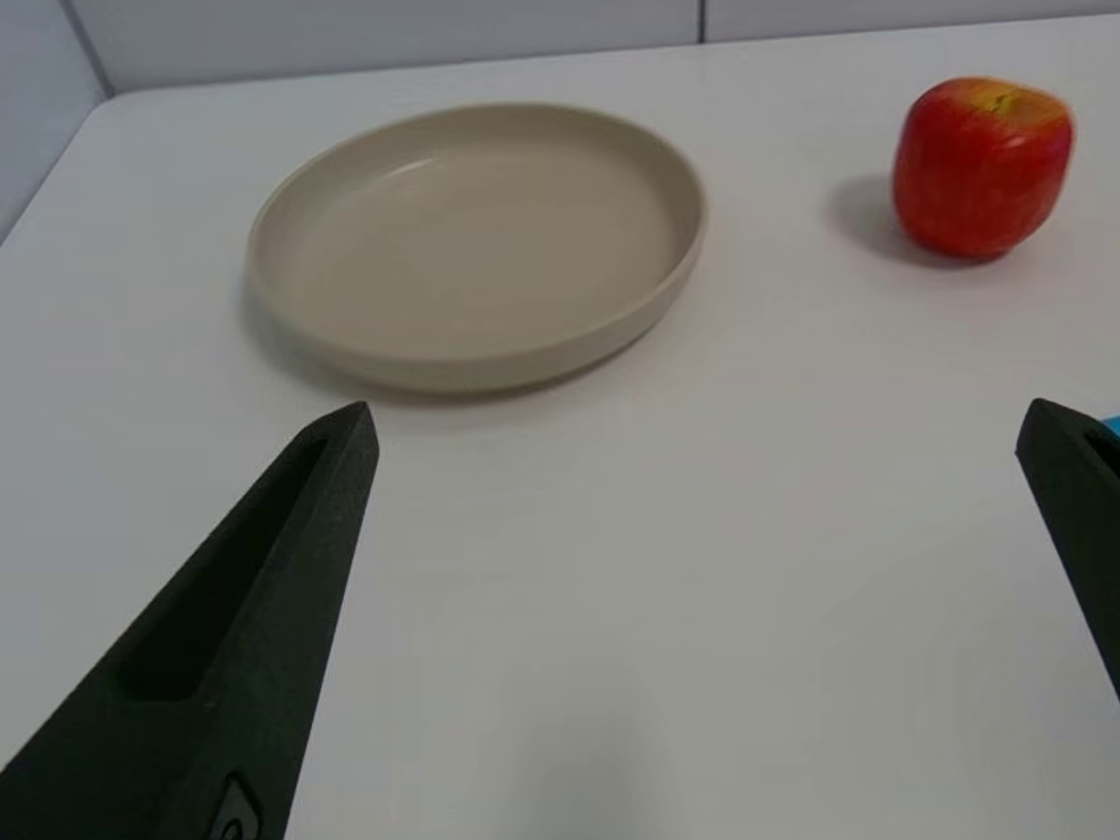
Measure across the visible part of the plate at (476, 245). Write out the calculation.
Physical size ≈ 20.5 cm
Edges: (247, 266), (702, 231)
Apparent size = √((702 − 247)² + (266 − 231)²) = 456 px
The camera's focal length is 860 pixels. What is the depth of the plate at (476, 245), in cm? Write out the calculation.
Depth = focal length × physical size / apparent size = 860 × 20.5 / 456 = 38.7 cm
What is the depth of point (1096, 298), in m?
0.39
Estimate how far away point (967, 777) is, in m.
0.24
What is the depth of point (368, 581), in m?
0.30
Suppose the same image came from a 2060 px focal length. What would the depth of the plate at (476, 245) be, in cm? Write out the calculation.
Depth = focal length × physical size / apparent size = 2060 × 20.5 / 456 = 92.6 cm
